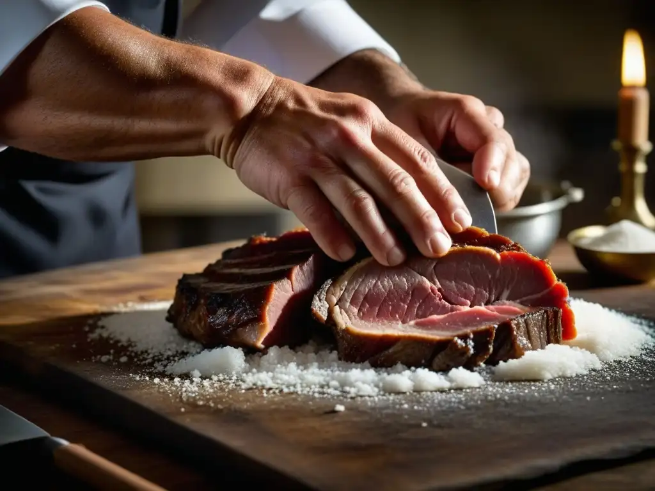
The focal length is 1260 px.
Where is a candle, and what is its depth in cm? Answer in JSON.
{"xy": [632, 93], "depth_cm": 112.2}
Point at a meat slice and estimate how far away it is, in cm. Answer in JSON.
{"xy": [447, 307], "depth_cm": 82.2}
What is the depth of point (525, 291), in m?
0.83
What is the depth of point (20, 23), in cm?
82.8
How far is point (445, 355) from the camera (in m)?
0.78
